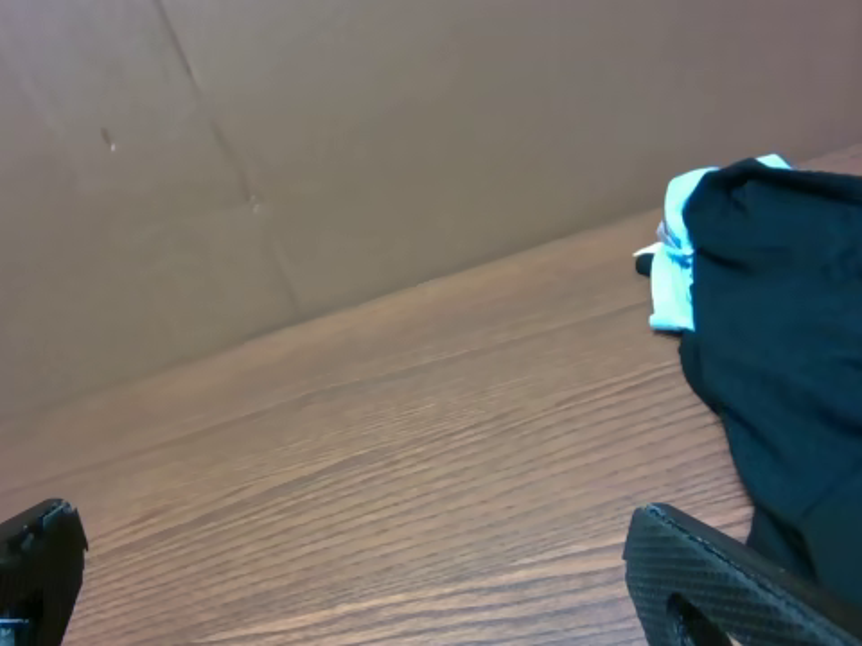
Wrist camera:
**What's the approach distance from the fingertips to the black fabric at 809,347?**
20.7 cm

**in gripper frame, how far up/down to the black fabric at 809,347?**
Down: 7.1 cm

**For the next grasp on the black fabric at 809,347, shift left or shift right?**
Right

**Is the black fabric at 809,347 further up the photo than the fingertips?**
Yes

